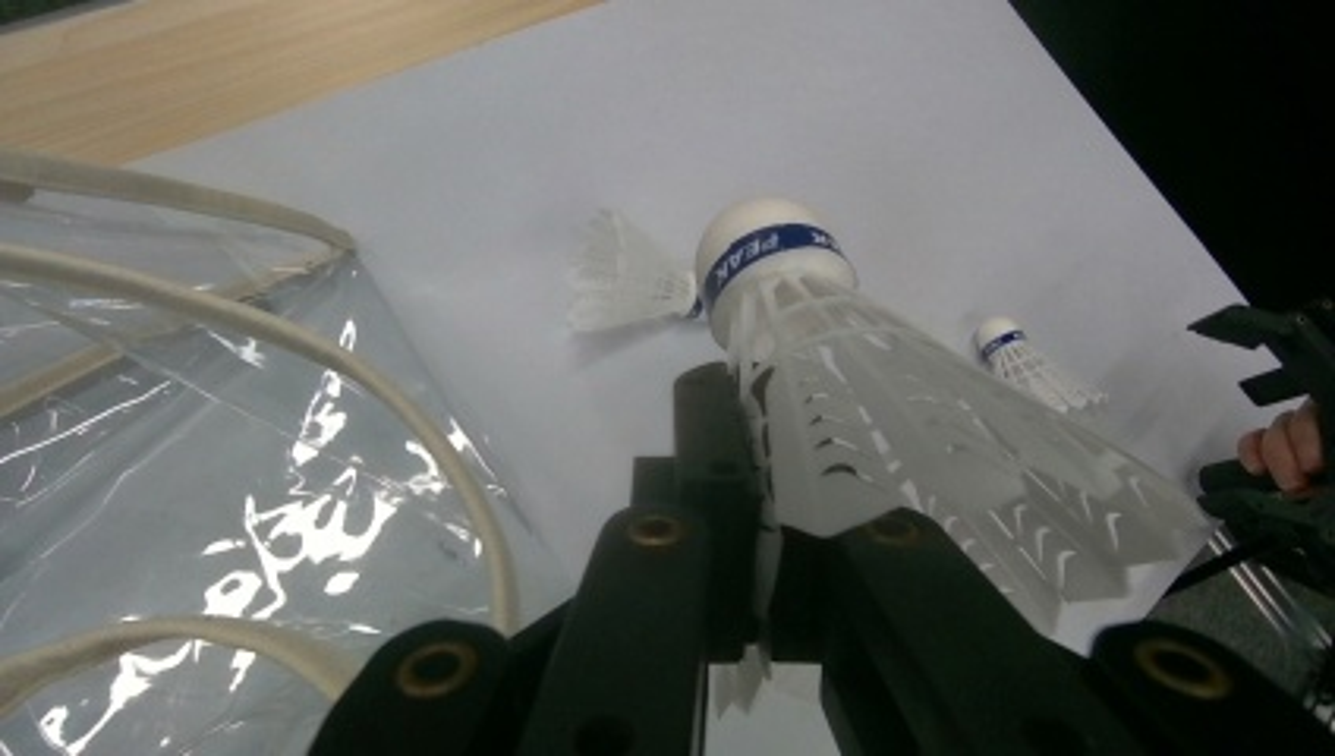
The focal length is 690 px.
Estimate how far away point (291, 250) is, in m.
0.33
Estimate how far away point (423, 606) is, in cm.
30.6
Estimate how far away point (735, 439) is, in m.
0.09
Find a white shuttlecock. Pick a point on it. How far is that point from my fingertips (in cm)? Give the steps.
Where the fingertips would meet: pixel (726, 424), depth ≈ 11.4 cm
White shuttlecock: pixel (631, 285), depth ≈ 32.4 cm
Forward = object depth - fingertip depth = 32.4 - 11.4 = 21.0 cm
Right of the fingertips ≈ -2.7 cm
Down from the fingertips ≈ -5.2 cm
Distance = √(forward² + right² + down²) = √(21.0² + (-2.7)² + (-5.2)²) = 21.8 cm
